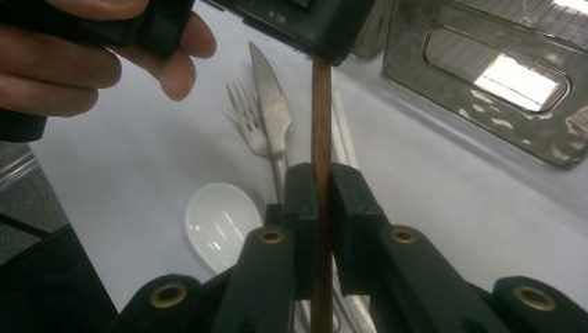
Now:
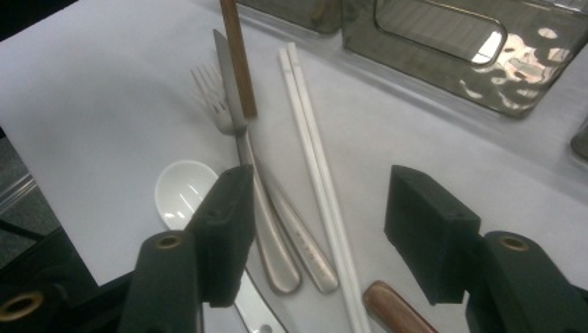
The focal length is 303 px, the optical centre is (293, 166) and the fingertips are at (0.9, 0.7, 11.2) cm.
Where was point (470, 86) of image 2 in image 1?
[518, 131]
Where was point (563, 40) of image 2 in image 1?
out of view
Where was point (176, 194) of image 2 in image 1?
[209, 222]
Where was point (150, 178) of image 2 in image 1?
[180, 201]
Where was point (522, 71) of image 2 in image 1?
[581, 125]
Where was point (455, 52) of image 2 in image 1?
[506, 95]
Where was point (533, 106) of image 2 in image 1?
[584, 159]
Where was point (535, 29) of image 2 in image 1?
out of view
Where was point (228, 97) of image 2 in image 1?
[262, 116]
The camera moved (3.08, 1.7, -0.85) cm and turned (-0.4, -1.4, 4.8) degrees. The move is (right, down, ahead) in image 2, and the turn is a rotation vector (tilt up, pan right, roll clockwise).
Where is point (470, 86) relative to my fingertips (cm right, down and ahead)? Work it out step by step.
Same point in image 1: (518, 131)
Lens distortion: small
Without the rotation = (518, 131) rotated by (0.4, 1.4, -4.8) degrees = (526, 109)
Parallax in x = 526 − 470 = 56 px
Pixels from centre = 526 − 293 = 233 px
Depth = (focal length × move right − pixels from centre × move ahead) ÷ parallax = (303 × 3.08 − 233 × (-0.85)) ÷ 56 = (933.24 − (-198.05)) ÷ 56 = 1131.29 ÷ 56 = 20.2 cm
Right of the camera = (x − centre x) × depth ÷ focal length = (470 − 293) × 20.2 ÷ 303 = 11.8 cm
Down from the camera = (y − centre y) × depth ÷ focal length = (86 − 166) × 20.2 ÷ 303 = -5.3 cm
From the fingertips = (right, down, depth) − fingertips = (11.8, -5.3, 20.2) − (0.9, 0.7, 11.2) = (10.9, -6.0, 9.0) cm
Between the fingers? no
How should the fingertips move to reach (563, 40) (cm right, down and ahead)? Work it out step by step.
Same point in image 1: out of view, so can't triangulate
Depth by eye ≈ 14.9 cm
Right of the camera = (x − centre x) × depth ÷ focal length = (563 − 293) × 14.9 ÷ 303 = 13.3 cm
Down from the camera = (y − centre y) × depth ÷ focal length = (40 − 166) × 14.9 ÷ 303 = -6.2 cm
From the fingertips = (right, down, depth) − fingertips = (13.3, -6.2, 14.9) − (0.9, 0.7, 11.2) = (12.4, -6.9, 3.7) cm
Between the fingers? no
